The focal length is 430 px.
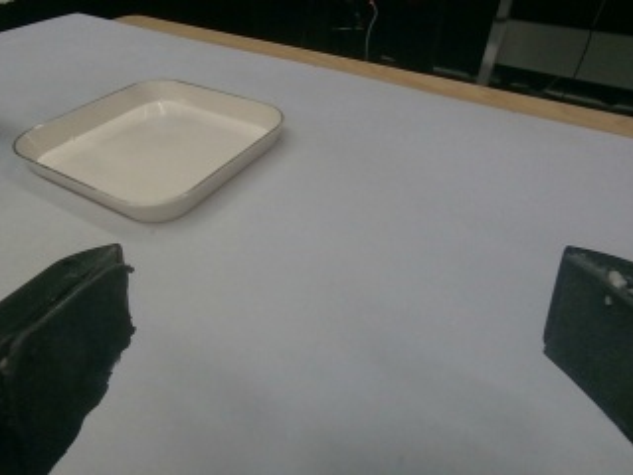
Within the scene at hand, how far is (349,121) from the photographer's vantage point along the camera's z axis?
1.176ft

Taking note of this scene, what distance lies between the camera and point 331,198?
0.905 feet

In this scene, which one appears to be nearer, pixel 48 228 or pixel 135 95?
pixel 48 228

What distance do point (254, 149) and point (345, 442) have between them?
0.194 meters

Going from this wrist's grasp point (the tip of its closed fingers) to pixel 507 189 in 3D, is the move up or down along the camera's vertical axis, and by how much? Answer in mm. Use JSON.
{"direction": "up", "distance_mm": 39}

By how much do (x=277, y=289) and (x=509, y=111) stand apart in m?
0.284

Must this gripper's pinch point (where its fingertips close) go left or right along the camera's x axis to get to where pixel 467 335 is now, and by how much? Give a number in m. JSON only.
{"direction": "right", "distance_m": 0.066}

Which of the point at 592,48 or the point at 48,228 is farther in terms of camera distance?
the point at 592,48

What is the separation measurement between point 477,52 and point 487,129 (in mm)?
1478

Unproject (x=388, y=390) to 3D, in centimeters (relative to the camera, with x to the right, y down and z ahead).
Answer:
(2.9, 6.2, 17.7)

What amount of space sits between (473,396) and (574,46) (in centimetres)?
168.5

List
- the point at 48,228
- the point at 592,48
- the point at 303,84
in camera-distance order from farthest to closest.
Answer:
the point at 592,48 → the point at 303,84 → the point at 48,228

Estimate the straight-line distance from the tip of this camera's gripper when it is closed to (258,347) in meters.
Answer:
0.092

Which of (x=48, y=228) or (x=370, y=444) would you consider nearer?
(x=370, y=444)

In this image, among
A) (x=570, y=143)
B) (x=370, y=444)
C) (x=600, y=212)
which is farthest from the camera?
(x=570, y=143)

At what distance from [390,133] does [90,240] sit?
232mm

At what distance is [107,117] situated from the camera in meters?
0.341

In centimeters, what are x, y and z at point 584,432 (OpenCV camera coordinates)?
(10.1, 7.4, 16.8)

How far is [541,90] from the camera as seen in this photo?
1.648 m

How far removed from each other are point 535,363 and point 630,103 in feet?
5.791

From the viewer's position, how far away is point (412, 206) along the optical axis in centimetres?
27.3

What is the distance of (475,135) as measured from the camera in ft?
1.136

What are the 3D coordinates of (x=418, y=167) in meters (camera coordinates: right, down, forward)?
(0.071, -0.050, 0.308)

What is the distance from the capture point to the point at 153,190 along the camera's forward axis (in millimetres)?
271

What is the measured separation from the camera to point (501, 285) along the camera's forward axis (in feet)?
0.735

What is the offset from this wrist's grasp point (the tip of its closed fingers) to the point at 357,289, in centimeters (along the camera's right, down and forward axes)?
(1.8, 2.0, 10.5)

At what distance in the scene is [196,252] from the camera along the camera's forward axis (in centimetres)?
23.3
